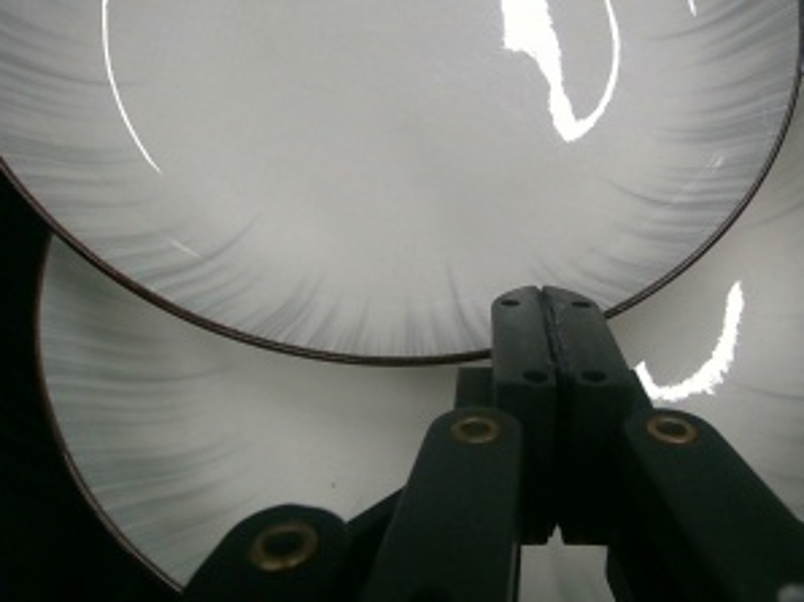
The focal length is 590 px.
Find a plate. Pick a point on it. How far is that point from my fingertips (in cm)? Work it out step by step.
Where the fingertips would meet: at (538, 368), depth ≈ 11.2 cm
Plate: at (325, 168), depth ≈ 15.5 cm
Ahead = object depth - fingertip depth = 15.5 - 11.2 = 4.3 cm
Right of the fingertips ≈ -5.3 cm
Down from the fingertips ≈ -5.0 cm
Total distance = √(ahead² + right² + down²) = √(4.3² + (-5.3)² + (-5.0)²) = 8.5 cm
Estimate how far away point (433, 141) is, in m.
0.16
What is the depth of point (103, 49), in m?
0.14
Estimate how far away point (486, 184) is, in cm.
15.8
